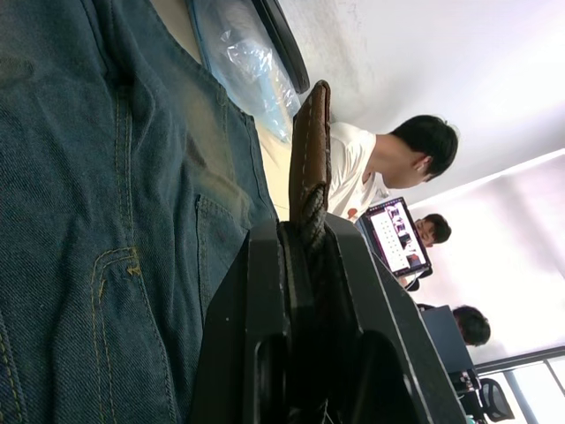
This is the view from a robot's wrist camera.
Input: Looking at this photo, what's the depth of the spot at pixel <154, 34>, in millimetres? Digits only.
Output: 376
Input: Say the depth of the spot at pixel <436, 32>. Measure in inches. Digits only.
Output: 36.5
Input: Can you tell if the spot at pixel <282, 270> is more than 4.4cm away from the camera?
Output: Yep
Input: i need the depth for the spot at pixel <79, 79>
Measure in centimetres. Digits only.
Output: 23.3
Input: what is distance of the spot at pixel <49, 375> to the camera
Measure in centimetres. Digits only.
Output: 15.1
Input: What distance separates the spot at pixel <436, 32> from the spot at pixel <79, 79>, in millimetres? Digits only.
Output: 973
